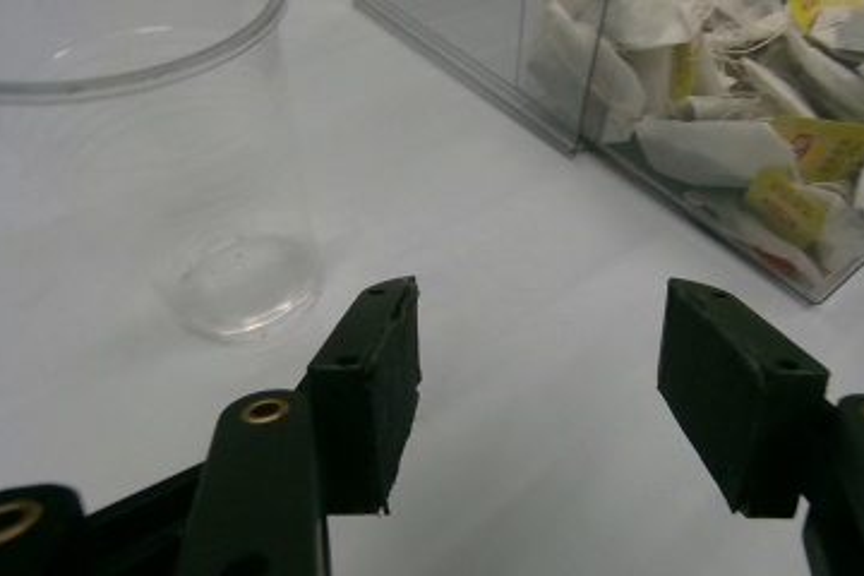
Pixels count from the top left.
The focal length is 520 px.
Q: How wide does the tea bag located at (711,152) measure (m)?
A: About 0.023 meters
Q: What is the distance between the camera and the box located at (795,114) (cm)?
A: About 16.7 centimeters
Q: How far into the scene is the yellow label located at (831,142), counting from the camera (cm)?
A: About 16.2 centimeters
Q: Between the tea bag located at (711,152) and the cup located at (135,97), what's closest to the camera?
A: The cup
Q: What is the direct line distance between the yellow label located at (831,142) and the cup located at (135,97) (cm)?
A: About 18.5 centimeters
